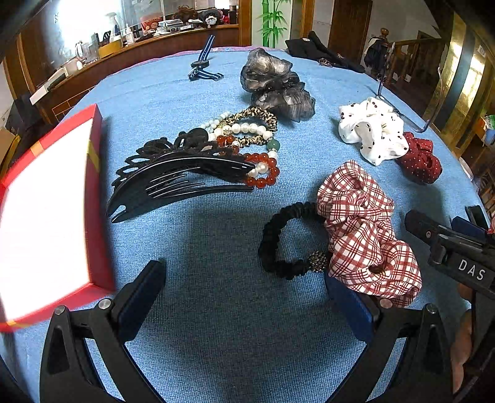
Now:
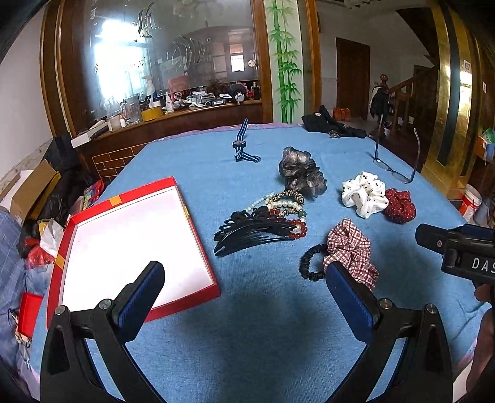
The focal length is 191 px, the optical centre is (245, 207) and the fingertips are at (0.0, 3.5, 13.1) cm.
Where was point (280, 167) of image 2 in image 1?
[243, 75]
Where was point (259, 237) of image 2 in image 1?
[186, 184]
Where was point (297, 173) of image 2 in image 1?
[269, 85]
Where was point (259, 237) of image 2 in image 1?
[188, 184]
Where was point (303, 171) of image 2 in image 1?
[279, 85]
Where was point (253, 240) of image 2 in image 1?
[177, 191]
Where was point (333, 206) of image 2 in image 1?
[324, 139]
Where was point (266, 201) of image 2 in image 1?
[214, 124]
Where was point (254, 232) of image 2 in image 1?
[176, 176]
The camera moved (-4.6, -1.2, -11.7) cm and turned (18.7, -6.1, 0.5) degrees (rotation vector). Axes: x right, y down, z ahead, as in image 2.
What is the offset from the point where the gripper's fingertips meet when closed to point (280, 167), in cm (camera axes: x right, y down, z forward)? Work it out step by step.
Match in image 1: (243, 75)
Lens distortion: too large to triangulate
Depth ≈ 33.1 cm
Right of the camera ≈ 6.2 cm
Down from the camera ≈ -7.2 cm
Offset = (right, down, depth) − fingertips = (6.2, -7.2, 33.1) − (0.0, 3.5, 13.1) = (6.2, -10.7, 20.0) cm
If I closed now, would that point be between the fingertips? no
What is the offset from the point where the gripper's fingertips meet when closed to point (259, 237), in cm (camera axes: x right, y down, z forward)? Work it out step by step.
Match in image 1: (186, 184)
Lens distortion: small
Without the rotation = (186, 184) rotated by (-18.7, 6.1, -0.5) degrees = (207, 247)
Parallax in x = 207 − 259 = -52 px
Pixels from centre = 207 − 245 = -38 px
Depth = (focal length × move right − pixels from centre × move ahead) ÷ parallax = (191 × (-4.6) − (-38) × (-11.7)) ÷ (-52) = (-878.6 − 444.6) ÷ (-52) = -1323.2 ÷ (-52) = 25.4 cm
Right of the camera = (x − centre x) × depth ÷ focal length = (259 − 245) × 25.4 ÷ 191 = 1.9 cm
Down from the camera = (y − centre y) × depth ÷ focal length = (237 − 207) × 25.4 ÷ 191 = 4.0 cm
Offset = (right, down, depth) − fingertips = (1.9, 4.0, 25.4) − (0.0, 3.5, 13.1) = (1.9, 0.5, 12.3) cm
If I closed now, would that point be between the fingertips? no
